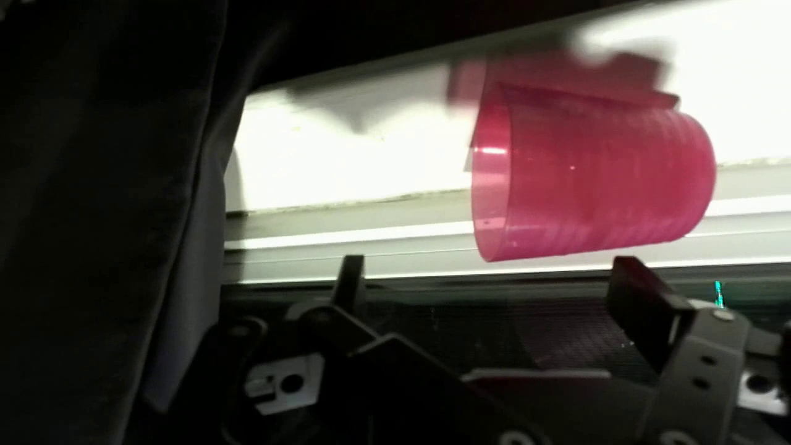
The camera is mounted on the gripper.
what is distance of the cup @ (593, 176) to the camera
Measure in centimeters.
17.3cm
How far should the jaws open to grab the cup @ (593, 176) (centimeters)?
6.4cm
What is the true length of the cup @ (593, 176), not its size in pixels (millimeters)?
107mm
